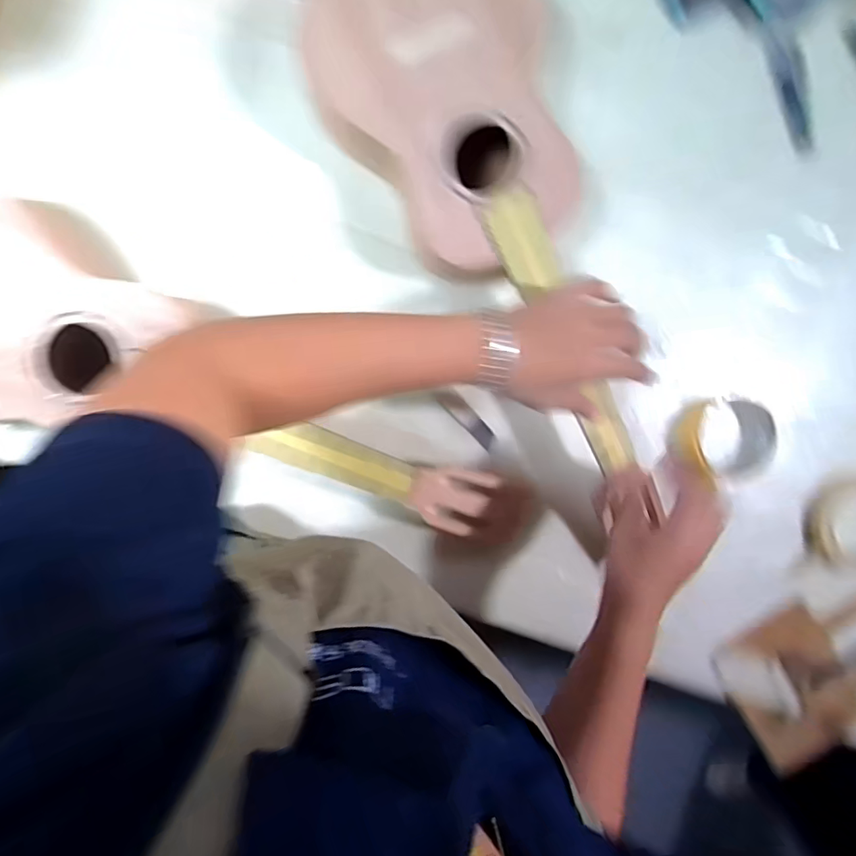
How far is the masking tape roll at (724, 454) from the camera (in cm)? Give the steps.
Endpoints: (666, 439), (778, 439)
True span ≈ 11.2 cm
Apparent span = 778 - 666 = 112 px
Focal length ≈ 510 px
Depth = focal length × true span / apparent span = 510 × 11.2 / 112 = 51.0 cm
